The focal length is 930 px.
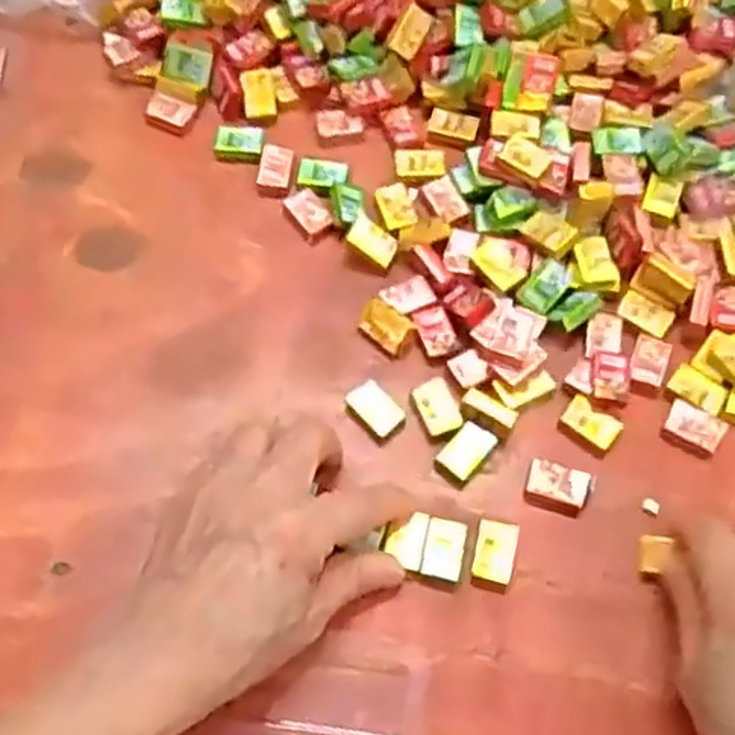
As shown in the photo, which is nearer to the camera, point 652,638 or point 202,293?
point 652,638

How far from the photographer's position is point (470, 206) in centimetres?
48.4

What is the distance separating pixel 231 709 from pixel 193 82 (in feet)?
1.067

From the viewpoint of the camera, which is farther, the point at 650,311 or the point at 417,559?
the point at 650,311

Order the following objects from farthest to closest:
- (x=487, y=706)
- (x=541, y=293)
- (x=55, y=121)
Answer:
1. (x=55, y=121)
2. (x=541, y=293)
3. (x=487, y=706)

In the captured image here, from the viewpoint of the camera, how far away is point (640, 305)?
0.454m

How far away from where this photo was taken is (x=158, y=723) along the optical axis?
32.4 cm

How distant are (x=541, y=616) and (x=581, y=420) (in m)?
0.090

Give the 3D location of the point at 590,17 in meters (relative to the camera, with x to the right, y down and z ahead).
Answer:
(0.122, -0.192, 0.516)

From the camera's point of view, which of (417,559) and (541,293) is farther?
(541,293)

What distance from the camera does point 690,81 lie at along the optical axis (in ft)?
1.653

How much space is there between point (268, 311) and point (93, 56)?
0.638ft

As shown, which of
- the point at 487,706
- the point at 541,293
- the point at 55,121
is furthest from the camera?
the point at 55,121

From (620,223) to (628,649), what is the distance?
0.666 ft

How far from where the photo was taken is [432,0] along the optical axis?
51.4 centimetres

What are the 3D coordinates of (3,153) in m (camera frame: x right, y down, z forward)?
(-0.192, -0.113, 0.493)

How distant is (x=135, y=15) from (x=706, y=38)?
0.312 meters

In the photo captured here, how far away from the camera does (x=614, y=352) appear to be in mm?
435

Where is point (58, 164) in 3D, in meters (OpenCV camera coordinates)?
(-0.164, -0.108, 0.495)

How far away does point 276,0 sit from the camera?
516 mm

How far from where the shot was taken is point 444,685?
0.378 metres

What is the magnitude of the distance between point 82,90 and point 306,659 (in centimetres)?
33.3

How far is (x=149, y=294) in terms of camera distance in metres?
0.457
